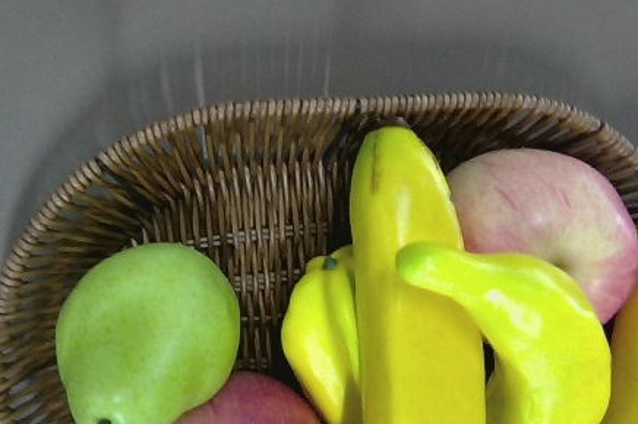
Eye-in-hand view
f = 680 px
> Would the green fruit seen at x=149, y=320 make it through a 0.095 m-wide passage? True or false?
True
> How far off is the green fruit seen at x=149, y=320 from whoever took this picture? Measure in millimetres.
245 mm
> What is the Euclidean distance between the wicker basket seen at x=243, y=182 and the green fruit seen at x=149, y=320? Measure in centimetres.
8.3 cm
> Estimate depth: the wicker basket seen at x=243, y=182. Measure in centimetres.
30.2 cm
